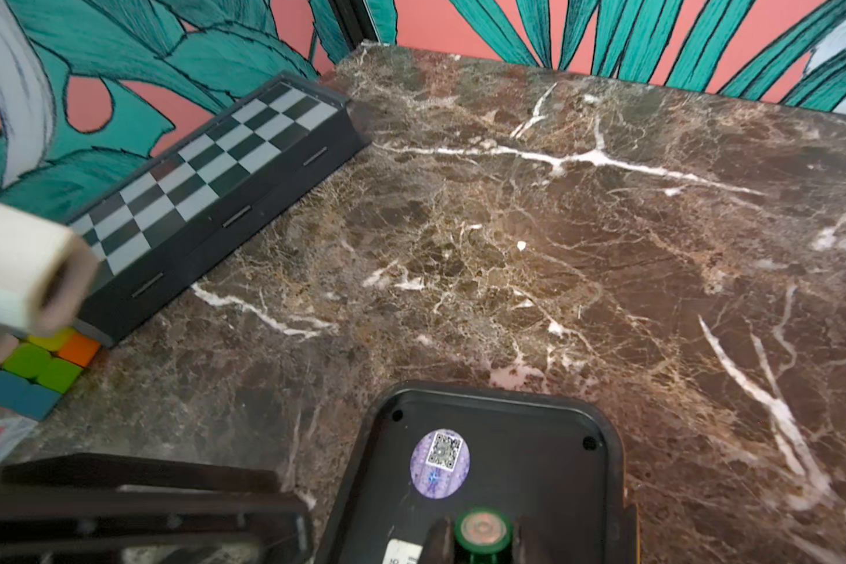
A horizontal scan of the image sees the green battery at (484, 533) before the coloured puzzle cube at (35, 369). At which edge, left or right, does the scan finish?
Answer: Left.
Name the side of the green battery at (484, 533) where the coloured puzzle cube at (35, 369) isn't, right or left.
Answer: Right.
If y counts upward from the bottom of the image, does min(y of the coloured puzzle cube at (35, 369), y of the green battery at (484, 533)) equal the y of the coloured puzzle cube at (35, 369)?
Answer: No.
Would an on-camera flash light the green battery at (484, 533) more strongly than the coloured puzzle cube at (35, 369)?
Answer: Yes.
